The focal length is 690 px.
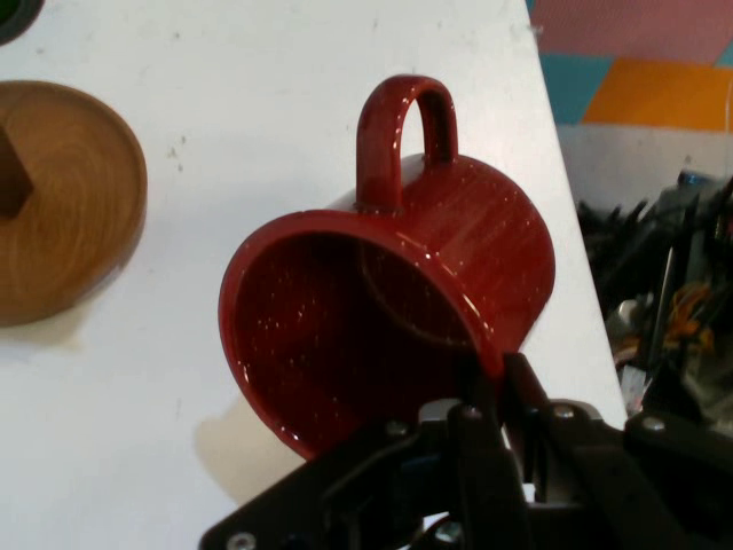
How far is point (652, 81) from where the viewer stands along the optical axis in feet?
3.624

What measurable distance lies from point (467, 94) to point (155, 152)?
19.9 centimetres

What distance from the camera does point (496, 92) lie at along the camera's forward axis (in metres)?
0.454

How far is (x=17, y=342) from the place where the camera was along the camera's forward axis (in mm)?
348

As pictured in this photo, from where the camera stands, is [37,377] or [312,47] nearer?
[37,377]

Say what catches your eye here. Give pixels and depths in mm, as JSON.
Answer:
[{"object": "red mug", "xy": [391, 309], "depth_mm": 262}]

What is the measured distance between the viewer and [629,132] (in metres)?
1.221

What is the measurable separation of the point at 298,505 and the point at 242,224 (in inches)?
11.46

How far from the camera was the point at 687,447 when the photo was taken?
0.426ft

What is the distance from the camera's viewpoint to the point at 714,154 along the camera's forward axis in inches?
48.23

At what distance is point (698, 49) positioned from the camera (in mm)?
1054

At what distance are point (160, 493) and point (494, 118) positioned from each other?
293 mm

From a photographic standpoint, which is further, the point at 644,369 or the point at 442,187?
the point at 644,369

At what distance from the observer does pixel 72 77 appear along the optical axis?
427mm

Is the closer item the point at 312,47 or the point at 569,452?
the point at 569,452

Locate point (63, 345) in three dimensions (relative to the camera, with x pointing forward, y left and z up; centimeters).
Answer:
(34.9, 15.2, -3.6)

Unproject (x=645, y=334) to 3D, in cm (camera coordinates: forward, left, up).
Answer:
(76.6, -30.5, -6.6)

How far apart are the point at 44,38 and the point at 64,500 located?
0.941 ft
